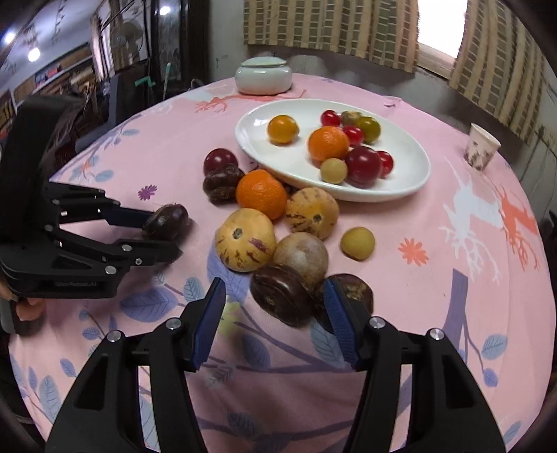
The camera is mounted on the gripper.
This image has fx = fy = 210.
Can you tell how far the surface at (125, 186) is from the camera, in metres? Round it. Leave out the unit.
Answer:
0.23
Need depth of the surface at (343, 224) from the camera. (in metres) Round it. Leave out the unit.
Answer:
0.19
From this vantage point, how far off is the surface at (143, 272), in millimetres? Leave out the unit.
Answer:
155
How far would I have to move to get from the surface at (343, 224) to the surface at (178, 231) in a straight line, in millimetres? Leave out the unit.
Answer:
145
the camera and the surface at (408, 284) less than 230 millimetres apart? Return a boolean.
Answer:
True
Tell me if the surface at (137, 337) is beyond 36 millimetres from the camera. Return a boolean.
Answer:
True
